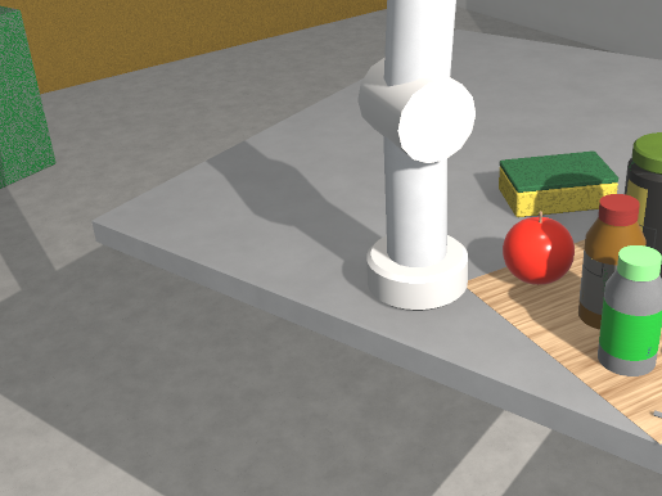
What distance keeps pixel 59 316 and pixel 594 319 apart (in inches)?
75.85

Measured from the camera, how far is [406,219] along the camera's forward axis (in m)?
0.73

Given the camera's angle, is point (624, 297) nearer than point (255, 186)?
Yes

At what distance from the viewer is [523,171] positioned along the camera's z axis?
906mm

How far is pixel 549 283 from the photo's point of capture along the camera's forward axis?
2.540ft

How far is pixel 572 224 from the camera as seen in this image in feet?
2.88

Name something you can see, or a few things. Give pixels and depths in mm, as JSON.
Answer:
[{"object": "sponge", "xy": [555, 183], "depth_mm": 879}]

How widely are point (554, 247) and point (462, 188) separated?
22.3 centimetres

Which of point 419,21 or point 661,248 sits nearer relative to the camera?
point 419,21

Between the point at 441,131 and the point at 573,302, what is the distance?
0.20m

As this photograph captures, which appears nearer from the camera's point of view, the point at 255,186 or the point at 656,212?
the point at 656,212

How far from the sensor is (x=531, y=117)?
111.6 cm

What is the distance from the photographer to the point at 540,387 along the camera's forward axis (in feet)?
2.19

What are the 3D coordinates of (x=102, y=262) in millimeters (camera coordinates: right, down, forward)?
(-686, 44, 2625)

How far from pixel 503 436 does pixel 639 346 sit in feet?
4.23

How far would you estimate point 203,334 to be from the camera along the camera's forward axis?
227.8 centimetres

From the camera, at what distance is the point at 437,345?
0.72m

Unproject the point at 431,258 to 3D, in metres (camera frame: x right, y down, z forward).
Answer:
(0.086, 0.009, 0.755)
